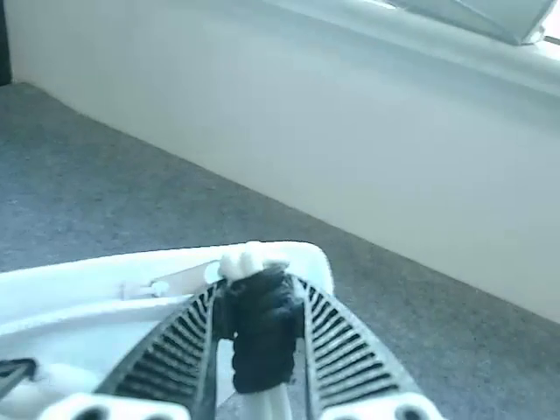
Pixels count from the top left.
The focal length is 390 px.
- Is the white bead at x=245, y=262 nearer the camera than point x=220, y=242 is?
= yep
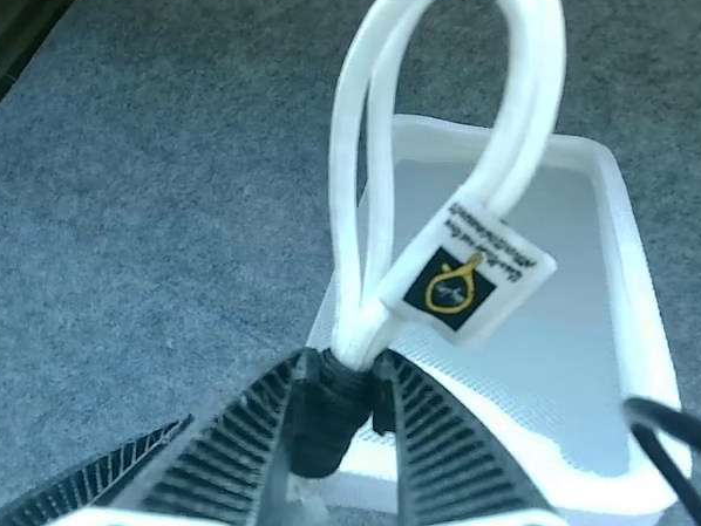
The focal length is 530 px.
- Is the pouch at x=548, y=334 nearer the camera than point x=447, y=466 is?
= nope
